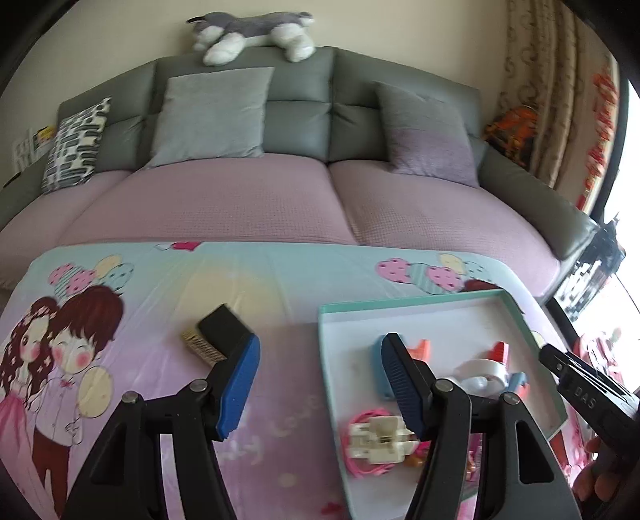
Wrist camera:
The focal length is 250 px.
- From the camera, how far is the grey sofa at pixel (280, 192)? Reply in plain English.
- Roughly 52.7cm from the viewpoint.
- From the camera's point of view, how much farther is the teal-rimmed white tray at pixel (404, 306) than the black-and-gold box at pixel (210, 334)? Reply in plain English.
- 5.8cm farther.
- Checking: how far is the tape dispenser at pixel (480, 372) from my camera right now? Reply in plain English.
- About 19.0cm.
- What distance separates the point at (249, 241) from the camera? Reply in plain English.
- Somewhere near 40.5cm.
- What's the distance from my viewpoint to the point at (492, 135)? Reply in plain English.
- It's roughly 93.7cm from the lens.
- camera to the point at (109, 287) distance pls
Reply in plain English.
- It's roughly 26.2cm from the lens.
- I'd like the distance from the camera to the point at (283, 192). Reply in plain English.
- About 52.9cm from the camera.
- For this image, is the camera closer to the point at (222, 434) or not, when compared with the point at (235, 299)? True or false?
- true
